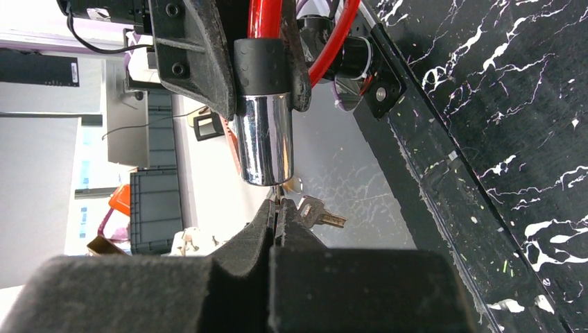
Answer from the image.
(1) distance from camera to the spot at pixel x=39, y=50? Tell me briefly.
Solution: The depth of the spot at pixel x=39, y=50 is 23.4in.
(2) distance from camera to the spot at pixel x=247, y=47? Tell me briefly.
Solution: The depth of the spot at pixel x=247, y=47 is 4.7in.
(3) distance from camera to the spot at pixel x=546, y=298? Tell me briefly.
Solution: The depth of the spot at pixel x=546, y=298 is 10.7in.
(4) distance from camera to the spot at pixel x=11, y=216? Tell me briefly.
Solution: The depth of the spot at pixel x=11, y=216 is 83.8in.
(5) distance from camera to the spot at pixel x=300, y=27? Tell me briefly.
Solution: The depth of the spot at pixel x=300, y=27 is 15.9in.
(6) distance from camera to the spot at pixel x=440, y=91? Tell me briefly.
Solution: The depth of the spot at pixel x=440, y=91 is 14.1in.
